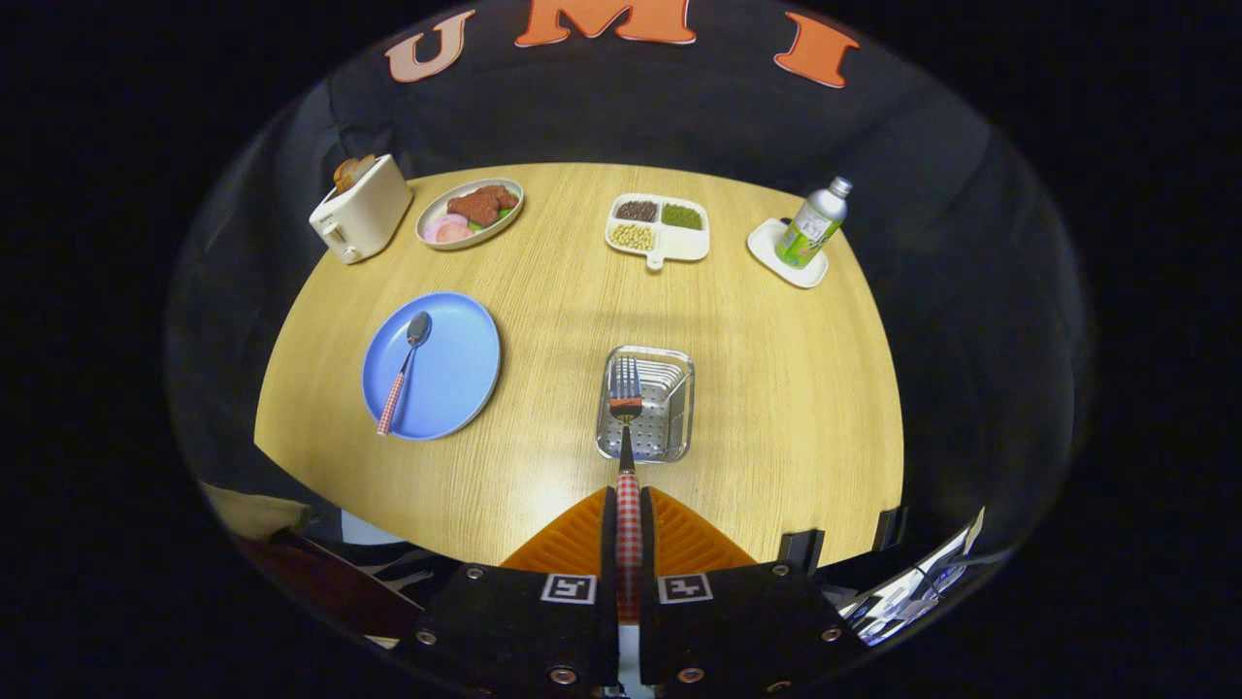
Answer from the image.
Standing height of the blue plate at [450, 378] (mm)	20
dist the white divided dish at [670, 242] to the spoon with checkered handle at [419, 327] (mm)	367
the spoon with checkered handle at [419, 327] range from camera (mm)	344
